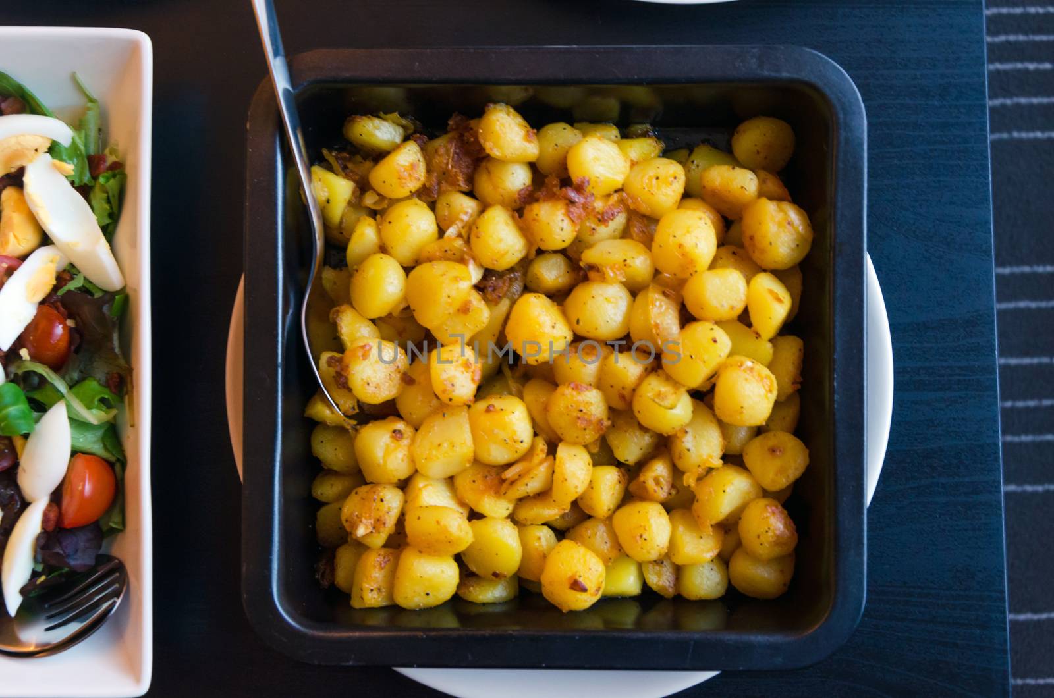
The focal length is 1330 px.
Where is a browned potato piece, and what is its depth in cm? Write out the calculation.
Location: (698, 441)
Edges: (690, 471), (706, 406)
Size in pixels = √((706 - 690)² + (471 - 406)²) = 67 px
Physical size ≈ 2.4 cm
Depth = focal length × physical size / size in pixels = 1330 × 2.4 / 67 = 47.6 cm
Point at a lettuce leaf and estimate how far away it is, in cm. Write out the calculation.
Location: (71, 394)
Edges: (12, 367), (116, 415)
Size in pixels = √((116 - 12)² + (415 - 367)²) = 115 px
Physical size ≈ 4.3 cm
Depth = focal length × physical size / size in pixels = 1330 × 4.3 / 115 = 49.7 cm
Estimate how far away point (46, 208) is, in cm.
50.2
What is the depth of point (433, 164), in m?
0.499
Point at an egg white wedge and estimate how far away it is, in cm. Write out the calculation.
Location: (70, 222)
Edges: (29, 163), (116, 290)
Size in pixels = √((116 - 29)² + (290 - 163)²) = 154 px
Physical size ≈ 5.8 cm
Depth = focal length × physical size / size in pixels = 1330 × 5.8 / 154 = 50.1 cm
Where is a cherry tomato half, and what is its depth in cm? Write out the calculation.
Location: (87, 490)
Edges: (74, 527), (98, 457)
Size in pixels = √((98 - 74)² + (527 - 457)²) = 74 px
Physical size ≈ 2.8 cm
Depth = focal length × physical size / size in pixels = 1330 × 2.8 / 74 = 50.3 cm
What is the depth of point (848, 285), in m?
0.453
